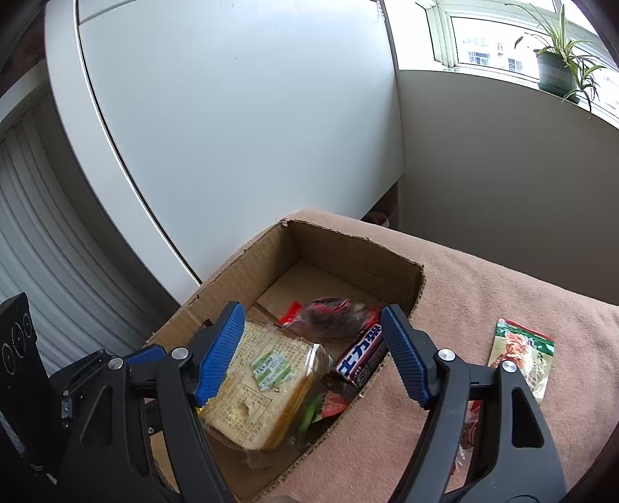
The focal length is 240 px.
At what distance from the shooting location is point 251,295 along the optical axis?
0.26m

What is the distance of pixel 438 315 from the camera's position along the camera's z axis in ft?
0.66

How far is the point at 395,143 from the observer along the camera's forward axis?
58.2 centimetres

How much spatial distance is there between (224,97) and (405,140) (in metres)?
0.54

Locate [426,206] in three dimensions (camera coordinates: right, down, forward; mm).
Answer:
(367, -122, 687)

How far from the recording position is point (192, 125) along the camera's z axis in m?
0.22

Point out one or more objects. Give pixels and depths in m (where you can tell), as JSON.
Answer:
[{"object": "potted plant", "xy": [557, 70]}, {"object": "dark chocolate bar", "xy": [362, 354], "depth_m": 0.160}, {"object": "pink blanket", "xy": [503, 279], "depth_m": 0.200}, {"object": "red-wrapped dark snack", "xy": [329, 315], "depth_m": 0.201}, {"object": "white cabinet", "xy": [232, 136], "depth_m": 0.261}, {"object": "wrapped sandwich", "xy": [255, 383], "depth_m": 0.162}]

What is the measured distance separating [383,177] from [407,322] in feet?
1.81

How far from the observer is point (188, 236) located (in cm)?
26.3

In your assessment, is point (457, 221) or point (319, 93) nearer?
point (319, 93)

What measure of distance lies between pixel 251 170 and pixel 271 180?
0.04 meters

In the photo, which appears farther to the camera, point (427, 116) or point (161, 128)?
point (427, 116)

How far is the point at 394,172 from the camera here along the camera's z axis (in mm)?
620

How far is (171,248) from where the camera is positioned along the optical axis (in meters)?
0.24

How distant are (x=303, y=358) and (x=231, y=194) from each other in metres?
0.22

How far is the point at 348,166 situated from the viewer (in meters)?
0.46

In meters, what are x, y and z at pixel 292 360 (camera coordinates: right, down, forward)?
(-0.015, 0.091, 0.172)

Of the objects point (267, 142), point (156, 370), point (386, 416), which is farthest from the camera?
point (267, 142)
